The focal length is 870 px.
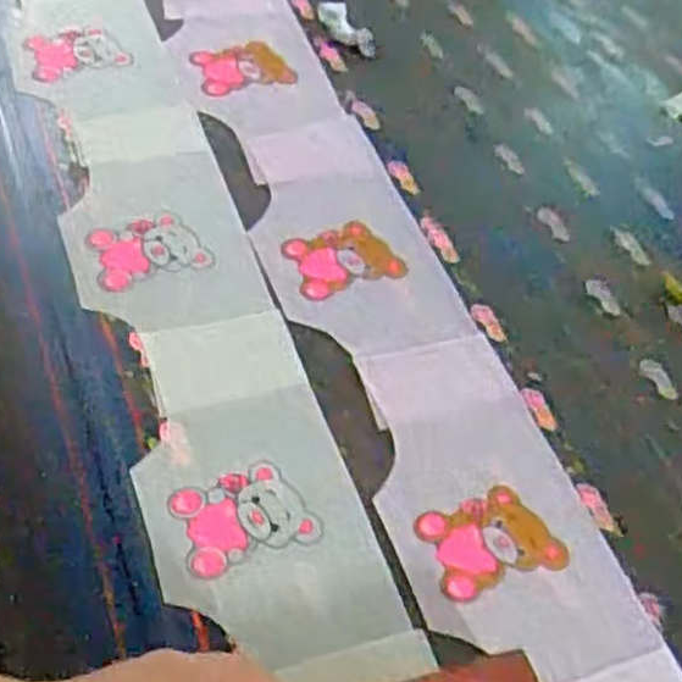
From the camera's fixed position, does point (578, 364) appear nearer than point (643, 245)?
Yes

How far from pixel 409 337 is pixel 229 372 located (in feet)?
0.440

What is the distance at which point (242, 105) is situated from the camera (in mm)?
763

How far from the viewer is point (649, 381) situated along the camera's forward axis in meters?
0.676

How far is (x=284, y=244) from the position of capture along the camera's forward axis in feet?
2.218

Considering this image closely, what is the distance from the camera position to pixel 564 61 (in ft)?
2.881

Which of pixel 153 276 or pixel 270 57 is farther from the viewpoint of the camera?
pixel 270 57

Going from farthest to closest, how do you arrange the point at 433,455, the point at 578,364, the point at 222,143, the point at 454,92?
the point at 454,92 > the point at 222,143 > the point at 578,364 > the point at 433,455

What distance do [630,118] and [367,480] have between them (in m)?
0.455

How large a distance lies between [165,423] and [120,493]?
0.055 metres

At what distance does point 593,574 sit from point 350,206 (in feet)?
1.062

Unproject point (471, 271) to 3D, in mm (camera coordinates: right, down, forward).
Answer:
(96, -52, 699)

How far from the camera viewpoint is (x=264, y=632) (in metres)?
0.508

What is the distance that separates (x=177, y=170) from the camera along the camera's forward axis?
70.6 cm

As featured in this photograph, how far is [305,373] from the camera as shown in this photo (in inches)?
24.26

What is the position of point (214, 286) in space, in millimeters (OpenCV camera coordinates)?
(-95, -40, 640)

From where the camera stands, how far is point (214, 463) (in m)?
0.556

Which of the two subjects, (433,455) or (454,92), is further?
(454,92)

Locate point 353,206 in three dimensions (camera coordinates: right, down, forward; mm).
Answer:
(7, -106, 710)

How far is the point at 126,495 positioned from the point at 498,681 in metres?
0.244

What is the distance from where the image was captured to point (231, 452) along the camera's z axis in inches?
22.15

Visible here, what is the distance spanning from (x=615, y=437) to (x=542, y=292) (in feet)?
0.411

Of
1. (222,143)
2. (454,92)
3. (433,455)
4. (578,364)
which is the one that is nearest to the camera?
(433,455)
